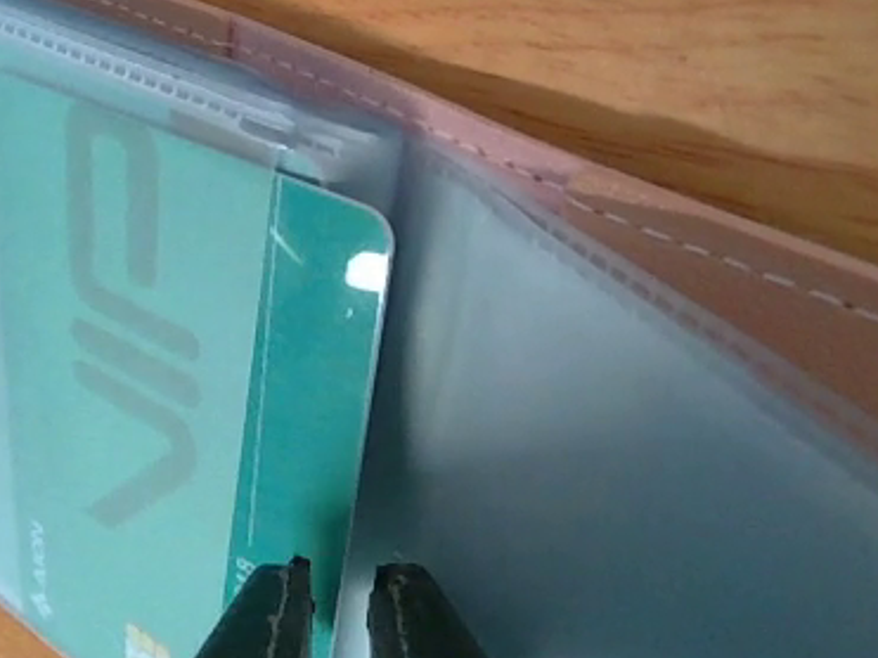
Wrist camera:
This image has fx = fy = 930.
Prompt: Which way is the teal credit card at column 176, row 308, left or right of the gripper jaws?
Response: Left

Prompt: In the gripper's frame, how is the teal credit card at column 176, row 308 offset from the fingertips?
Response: Left: 1.7 cm, up: 2.8 cm, forward: 1.3 cm

